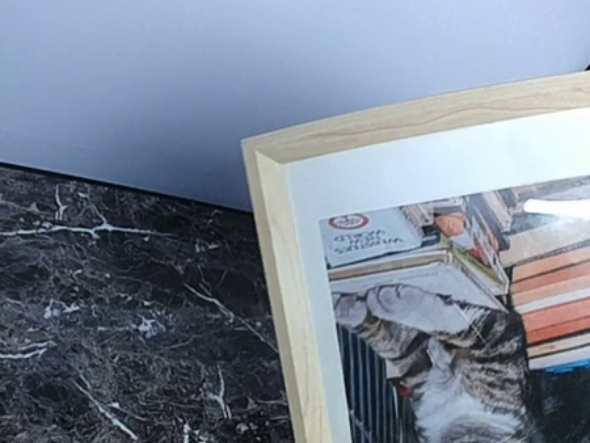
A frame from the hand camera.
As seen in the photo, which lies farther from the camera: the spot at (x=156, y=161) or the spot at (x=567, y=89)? The spot at (x=156, y=161), it's more distant.
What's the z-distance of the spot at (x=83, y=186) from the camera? Depth: 0.600 metres.
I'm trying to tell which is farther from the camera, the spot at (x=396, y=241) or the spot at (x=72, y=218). The spot at (x=72, y=218), by depth.
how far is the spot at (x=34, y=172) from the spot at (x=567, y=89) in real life Estimated: 0.639 metres.
